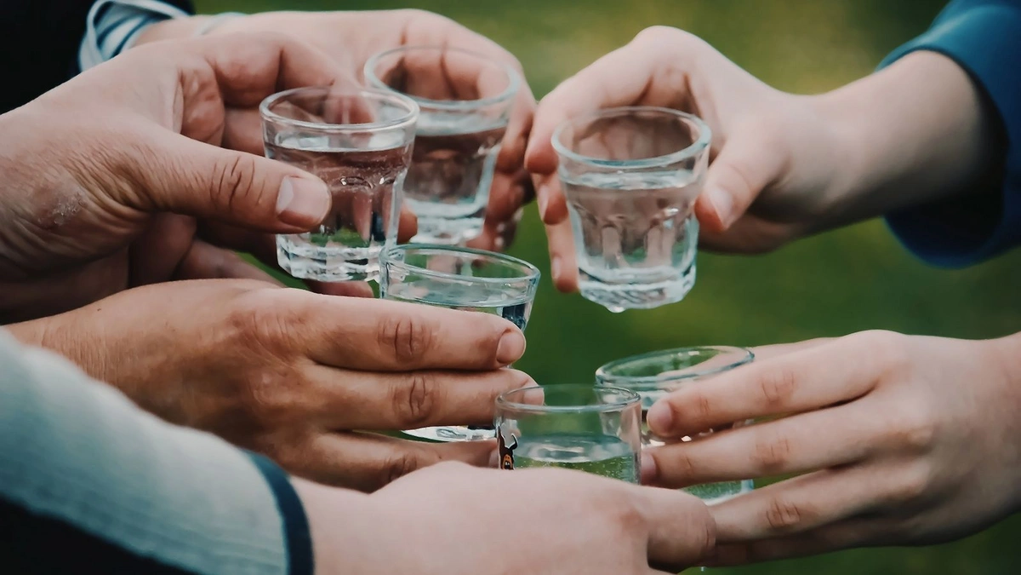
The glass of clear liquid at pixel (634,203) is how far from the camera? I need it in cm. Approximately 50.5cm.
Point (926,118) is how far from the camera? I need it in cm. Approximately 63.5cm.
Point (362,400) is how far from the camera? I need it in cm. Approximately 46.1cm.
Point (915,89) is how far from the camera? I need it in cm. Approximately 64.2cm.
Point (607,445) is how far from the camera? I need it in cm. Approximately 42.5cm.
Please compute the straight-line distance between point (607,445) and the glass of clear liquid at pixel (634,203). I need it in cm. Approximately 10.3cm.
